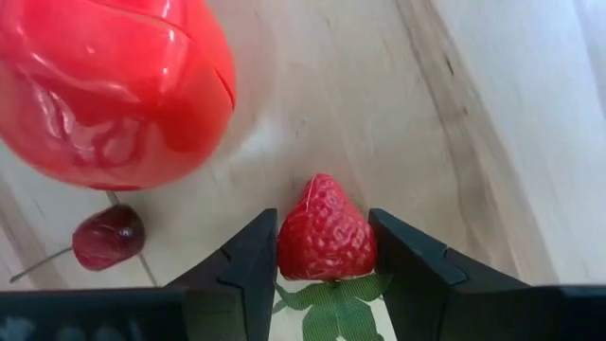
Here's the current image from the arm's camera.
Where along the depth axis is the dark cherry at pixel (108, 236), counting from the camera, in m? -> It's about 0.099 meters away.
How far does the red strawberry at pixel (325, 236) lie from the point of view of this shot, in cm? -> The depth is 9.1 centimeters.
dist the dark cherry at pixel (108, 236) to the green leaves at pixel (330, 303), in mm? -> It comes to 75 millimeters.
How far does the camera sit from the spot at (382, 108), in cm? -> About 10.9 centimeters from the camera.
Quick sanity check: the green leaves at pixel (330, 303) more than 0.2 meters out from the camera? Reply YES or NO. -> NO
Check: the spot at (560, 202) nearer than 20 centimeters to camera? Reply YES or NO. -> YES
